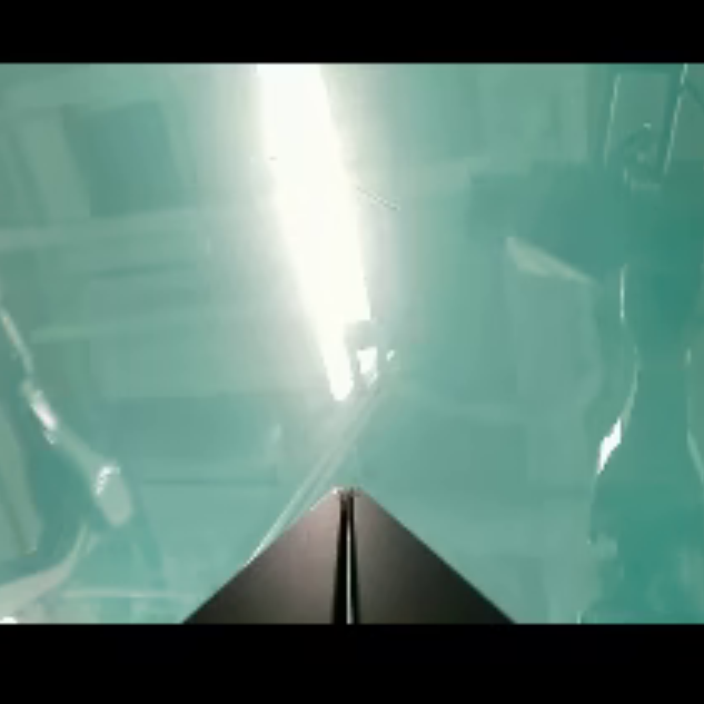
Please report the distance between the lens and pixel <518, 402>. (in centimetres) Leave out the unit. 29.3
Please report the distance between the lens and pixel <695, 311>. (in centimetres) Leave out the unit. 26.6
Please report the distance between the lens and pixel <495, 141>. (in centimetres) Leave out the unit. 26.1
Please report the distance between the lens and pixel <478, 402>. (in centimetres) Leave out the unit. 29.7
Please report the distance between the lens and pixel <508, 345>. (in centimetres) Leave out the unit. 28.6
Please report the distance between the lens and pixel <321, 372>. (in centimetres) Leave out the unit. 30.8
